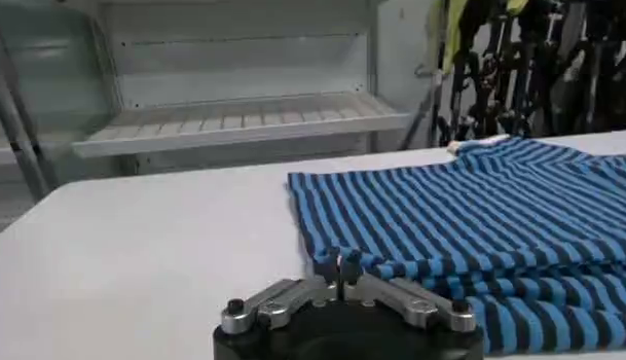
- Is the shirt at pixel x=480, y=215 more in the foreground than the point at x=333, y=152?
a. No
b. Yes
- b
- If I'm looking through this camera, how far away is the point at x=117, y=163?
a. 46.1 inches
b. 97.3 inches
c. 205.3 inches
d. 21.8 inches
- a
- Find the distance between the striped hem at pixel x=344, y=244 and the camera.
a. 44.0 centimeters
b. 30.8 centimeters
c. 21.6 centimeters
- b
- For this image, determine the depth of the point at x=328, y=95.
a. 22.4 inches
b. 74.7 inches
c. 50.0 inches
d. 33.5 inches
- c
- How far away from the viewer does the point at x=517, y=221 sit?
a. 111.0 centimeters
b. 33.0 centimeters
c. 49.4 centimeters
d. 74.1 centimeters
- b
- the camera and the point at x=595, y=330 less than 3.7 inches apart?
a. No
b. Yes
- a
